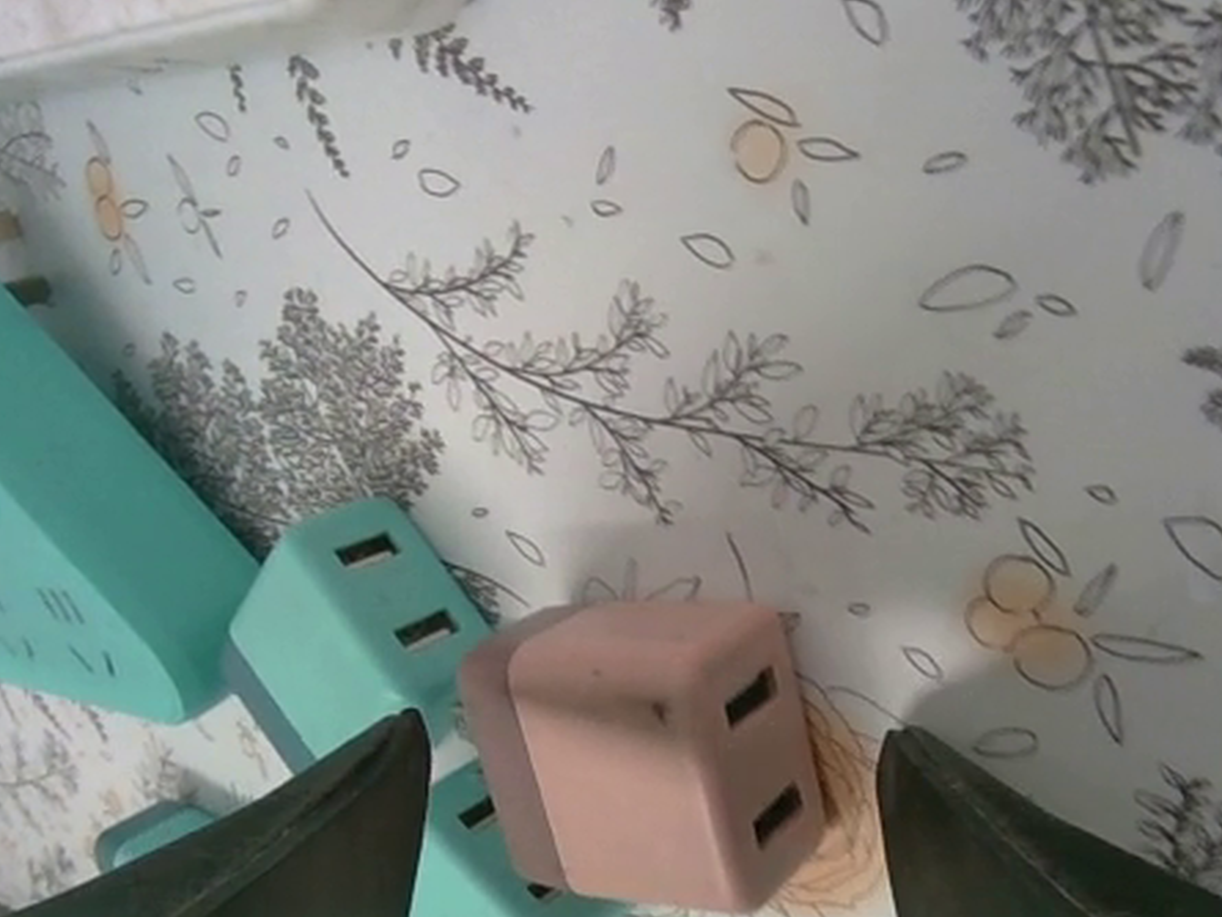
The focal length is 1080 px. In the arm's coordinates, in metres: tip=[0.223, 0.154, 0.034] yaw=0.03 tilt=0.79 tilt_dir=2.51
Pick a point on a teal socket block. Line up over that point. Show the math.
Teal socket block: pixel (358, 627)
Going straight down, the gripper lands at: (651, 746)
Error right in the picture ≈ -0.060 m
Error up in the picture ≈ 0.002 m
Picture right, in the arm's axes = (cos(yaw), sin(yaw)) = (cos(0.03), sin(0.03)) = (1.000, 0.030)
Picture up, in the arm's axes = (-sin(yaw), cos(yaw)) = (-0.030, 1.000)
Move = error right * picture right + error up * picture up = -0.060 * (1.000, 0.030) + 0.002 * (-0.030, 1.000) = (-0.060, 0.000) m
Target = tip + move = (0.223, 0.154) + (-0.060, 0.000) = (0.163, 0.154) m
Length of the move = sqrt((-0.060)^2 + 0.000^2) = 0.060 m
Lined up before the move (within 0.02 m)? 0.060 >= 0.02, so no
